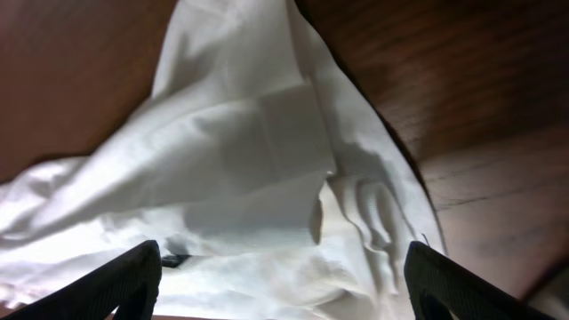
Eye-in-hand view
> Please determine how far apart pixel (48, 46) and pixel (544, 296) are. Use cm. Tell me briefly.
distance from pixel (48, 46) to pixel (544, 296) is roughly 26.9 cm
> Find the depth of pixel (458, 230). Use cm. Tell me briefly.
Pixel (458, 230) sits 11.6 cm from the camera.
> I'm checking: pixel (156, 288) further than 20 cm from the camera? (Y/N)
N
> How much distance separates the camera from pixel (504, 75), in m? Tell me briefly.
The camera is separated from pixel (504, 75) by 0.087 m.
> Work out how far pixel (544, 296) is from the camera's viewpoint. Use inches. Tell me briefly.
In this image, the depth of pixel (544, 296) is roughly 4.3 in.
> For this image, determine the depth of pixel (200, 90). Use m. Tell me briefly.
From where the picture was taken, pixel (200, 90) is about 0.126 m away.
